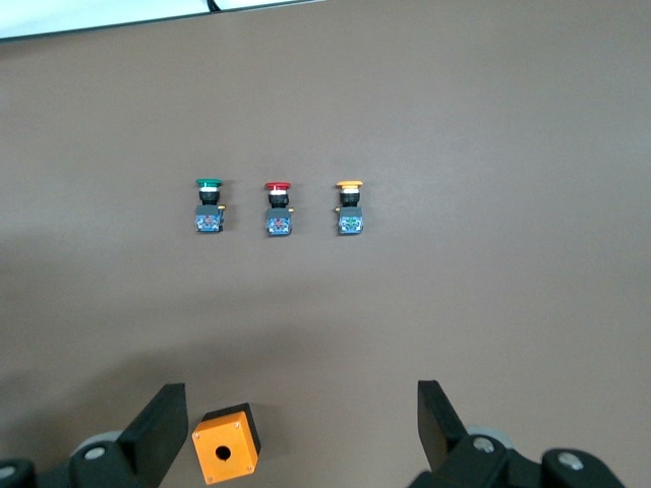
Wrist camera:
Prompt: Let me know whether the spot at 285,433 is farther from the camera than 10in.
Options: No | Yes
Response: Yes

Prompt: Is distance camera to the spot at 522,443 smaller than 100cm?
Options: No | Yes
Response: Yes

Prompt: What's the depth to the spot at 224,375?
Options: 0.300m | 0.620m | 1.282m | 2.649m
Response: 0.620m

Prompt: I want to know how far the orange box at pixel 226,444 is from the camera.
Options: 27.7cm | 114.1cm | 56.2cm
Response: 56.2cm

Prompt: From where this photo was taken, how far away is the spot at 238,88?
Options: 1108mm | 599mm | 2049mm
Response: 599mm

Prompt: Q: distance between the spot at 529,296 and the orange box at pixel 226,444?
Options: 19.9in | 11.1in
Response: 19.9in

